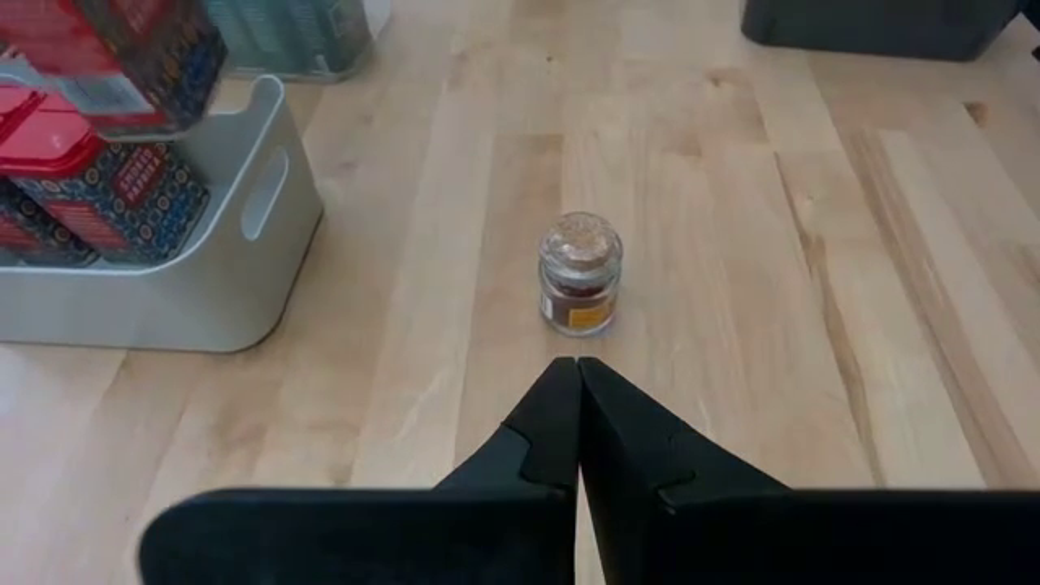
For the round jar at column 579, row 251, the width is 3.7 cm.
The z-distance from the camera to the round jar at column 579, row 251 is 23.5 cm.
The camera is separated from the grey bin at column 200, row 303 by 24.3 cm.
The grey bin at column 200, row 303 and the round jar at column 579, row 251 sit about 17.6 cm from each other.
